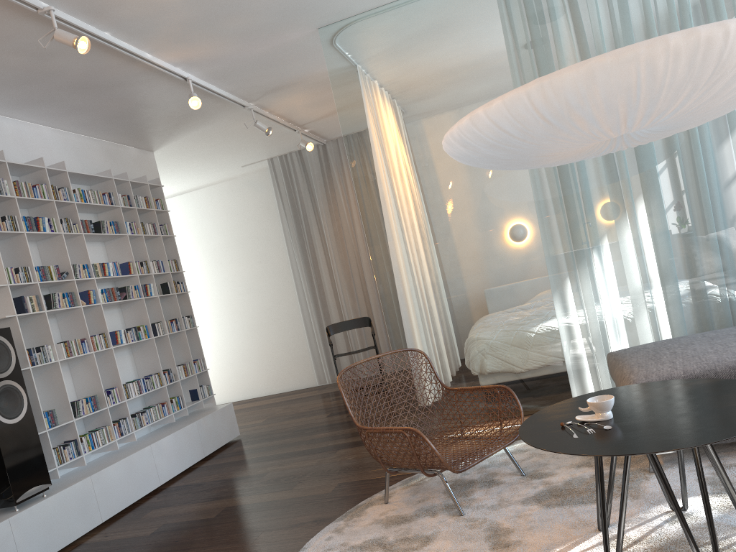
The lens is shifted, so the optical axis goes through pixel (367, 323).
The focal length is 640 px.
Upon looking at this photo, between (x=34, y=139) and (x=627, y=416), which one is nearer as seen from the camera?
(x=627, y=416)

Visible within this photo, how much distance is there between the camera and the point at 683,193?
3687 millimetres

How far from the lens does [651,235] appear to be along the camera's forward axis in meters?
3.76

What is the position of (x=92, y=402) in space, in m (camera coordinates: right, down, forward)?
(-1.88, 0.53, 4.33)

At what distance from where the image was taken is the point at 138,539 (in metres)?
3.57

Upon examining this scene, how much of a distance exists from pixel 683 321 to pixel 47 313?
160 inches

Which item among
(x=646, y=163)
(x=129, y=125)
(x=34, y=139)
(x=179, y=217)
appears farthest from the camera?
(x=179, y=217)

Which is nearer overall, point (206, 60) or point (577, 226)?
point (577, 226)

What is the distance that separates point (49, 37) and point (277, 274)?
15.2 ft

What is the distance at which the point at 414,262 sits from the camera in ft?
13.6

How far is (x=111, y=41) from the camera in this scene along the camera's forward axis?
11.7 feet

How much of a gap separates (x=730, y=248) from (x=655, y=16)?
4.56 feet

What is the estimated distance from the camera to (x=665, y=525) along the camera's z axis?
90.5 inches

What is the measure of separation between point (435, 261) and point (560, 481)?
1.68 metres

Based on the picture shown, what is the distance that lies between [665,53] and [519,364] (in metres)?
2.35

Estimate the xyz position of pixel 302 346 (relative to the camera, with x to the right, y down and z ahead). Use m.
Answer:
(-0.81, 0.29, 7.96)

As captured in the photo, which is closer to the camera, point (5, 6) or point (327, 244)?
point (5, 6)

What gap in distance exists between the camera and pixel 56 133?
15.9ft

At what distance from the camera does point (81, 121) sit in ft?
15.8

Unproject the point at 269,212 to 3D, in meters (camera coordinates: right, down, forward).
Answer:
(-1.21, -1.38, 7.86)

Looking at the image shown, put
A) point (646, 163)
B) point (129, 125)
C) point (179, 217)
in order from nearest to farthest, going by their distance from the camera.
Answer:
point (646, 163) → point (129, 125) → point (179, 217)

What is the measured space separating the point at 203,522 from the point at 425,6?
336cm

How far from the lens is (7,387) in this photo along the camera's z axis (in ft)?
11.7
